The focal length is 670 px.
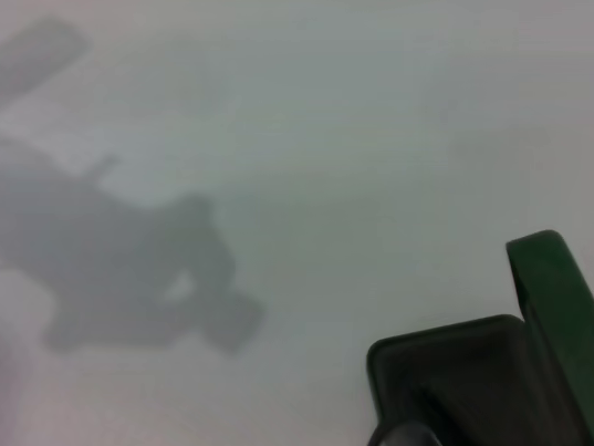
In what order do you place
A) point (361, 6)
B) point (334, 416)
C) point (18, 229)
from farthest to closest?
point (361, 6) → point (18, 229) → point (334, 416)

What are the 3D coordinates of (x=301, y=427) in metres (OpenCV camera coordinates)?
(0.002, 0.081, 0.267)

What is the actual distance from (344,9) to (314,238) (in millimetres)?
161

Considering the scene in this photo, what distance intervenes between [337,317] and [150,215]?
10.6 centimetres

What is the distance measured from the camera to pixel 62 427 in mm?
274

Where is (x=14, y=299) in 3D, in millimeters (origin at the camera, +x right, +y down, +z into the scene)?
(-127, 34, 308)

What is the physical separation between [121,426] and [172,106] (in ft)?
0.567

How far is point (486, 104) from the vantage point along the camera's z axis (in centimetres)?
35.3

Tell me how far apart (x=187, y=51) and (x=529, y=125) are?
194mm

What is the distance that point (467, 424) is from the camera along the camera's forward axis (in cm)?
25.4

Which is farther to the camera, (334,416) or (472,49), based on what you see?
(472,49)

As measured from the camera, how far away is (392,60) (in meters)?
0.376

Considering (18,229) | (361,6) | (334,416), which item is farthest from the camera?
(361,6)

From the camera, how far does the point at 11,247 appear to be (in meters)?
0.323

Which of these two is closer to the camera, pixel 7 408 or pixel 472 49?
pixel 7 408

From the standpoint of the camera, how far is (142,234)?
323 millimetres

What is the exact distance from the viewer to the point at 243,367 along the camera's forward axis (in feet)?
0.925

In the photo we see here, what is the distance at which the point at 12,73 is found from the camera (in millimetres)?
389

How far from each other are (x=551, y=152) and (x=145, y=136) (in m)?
0.208

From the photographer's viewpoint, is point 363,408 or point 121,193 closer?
point 363,408

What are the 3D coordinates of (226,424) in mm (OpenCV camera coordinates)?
(-28, 81, 269)

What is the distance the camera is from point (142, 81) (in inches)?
14.92

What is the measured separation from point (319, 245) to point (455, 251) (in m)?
0.063
